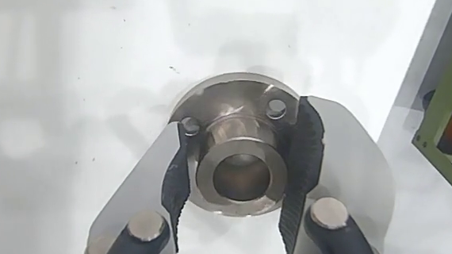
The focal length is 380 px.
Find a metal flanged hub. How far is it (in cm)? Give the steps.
Location: (239, 121)
Edge pixels: (218, 212), (240, 73)
Span in the image = √((240 − 218)² + (212 − 73)²) = 141 px
Actual span ≈ 4.5 cm
Depth = focal length × actual span / span in the image = 380 × 4.5 / 141 = 12.1 cm
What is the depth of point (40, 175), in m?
0.149
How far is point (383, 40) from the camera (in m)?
0.121
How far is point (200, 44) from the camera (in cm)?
12.4
